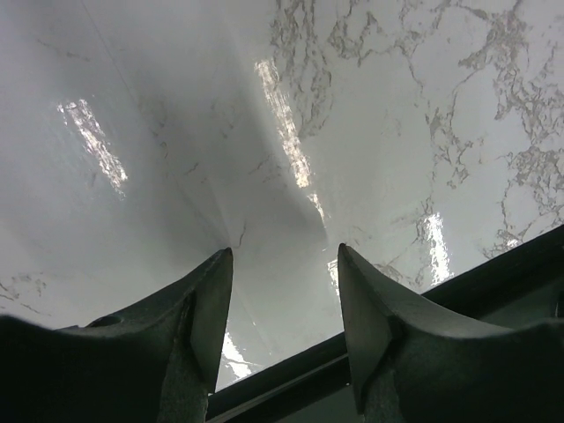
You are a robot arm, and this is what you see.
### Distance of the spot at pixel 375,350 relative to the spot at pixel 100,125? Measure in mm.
114

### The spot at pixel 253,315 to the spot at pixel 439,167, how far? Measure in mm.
114

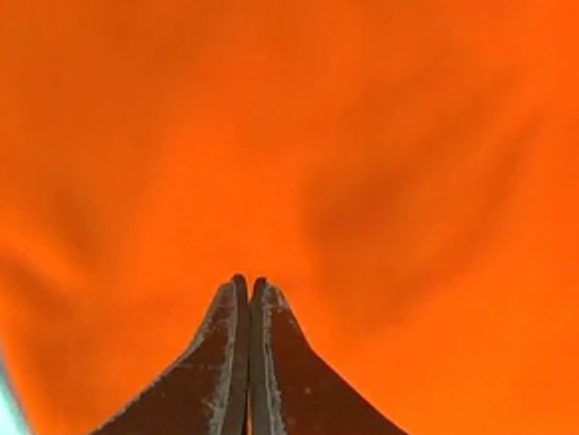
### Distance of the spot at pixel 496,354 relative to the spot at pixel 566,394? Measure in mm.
25

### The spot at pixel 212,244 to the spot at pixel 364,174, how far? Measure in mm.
44

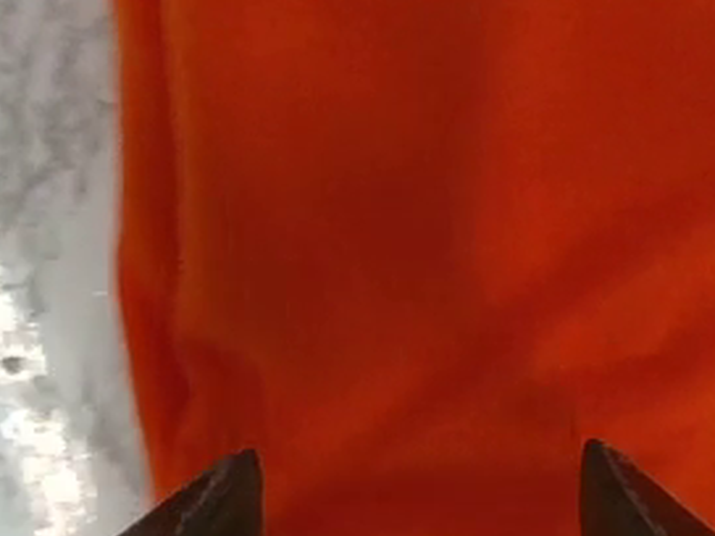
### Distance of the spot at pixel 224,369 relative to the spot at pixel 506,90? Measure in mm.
57

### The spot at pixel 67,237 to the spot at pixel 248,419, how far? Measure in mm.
45

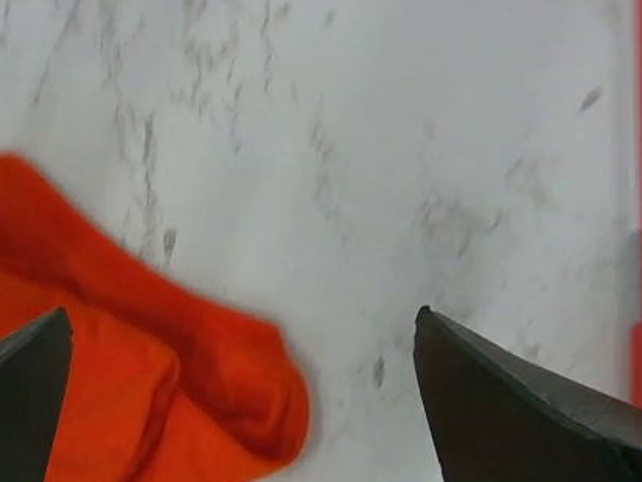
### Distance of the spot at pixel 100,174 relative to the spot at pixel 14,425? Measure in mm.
244

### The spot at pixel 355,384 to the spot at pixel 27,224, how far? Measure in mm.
194

